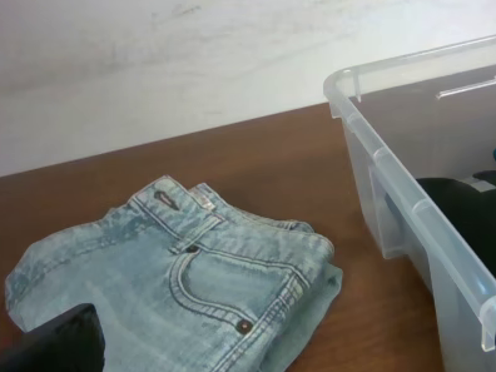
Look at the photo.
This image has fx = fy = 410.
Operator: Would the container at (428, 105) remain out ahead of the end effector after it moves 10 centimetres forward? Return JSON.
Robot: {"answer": true}
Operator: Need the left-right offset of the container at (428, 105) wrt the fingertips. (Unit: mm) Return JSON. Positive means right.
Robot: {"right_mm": 110}
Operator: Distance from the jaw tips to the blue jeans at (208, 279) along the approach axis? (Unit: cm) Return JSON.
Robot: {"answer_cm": 16.7}
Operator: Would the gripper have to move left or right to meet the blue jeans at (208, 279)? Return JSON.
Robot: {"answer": "left"}
